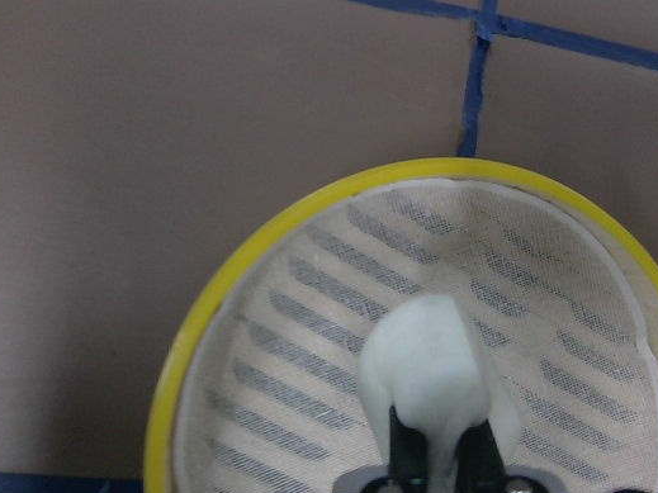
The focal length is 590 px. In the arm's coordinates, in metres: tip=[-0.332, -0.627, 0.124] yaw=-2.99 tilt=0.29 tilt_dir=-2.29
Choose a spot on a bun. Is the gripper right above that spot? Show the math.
Bun: pixel (427, 364)
Spot straight below the gripper: (434, 443)
Offset right in the image ~ 0.007 m
Offset up in the image ~ 0.018 m
Image right, in the arm's axes = (cos(yaw), sin(yaw)) = (cos(-2.99), sin(-2.99)) = (-0.989, -0.151)
Image up, in the arm's axes = (-sin(yaw), cos(yaw)) = (0.151, -0.989)
Move = offset right * image right + offset up * image up = 0.007 * (-0.989, -0.151) + 0.018 * (0.151, -0.989) = (-0.004, -0.019) m
Goal = tip + move = (-0.332, -0.627) + (-0.004, -0.019) = (-0.336, -0.646) m
Distance to move = sqrt((-0.004)**2 + (-0.019)**2) = 0.019 m
Lined up (within 0.02 m)? 0.019 < 0.02, so yes
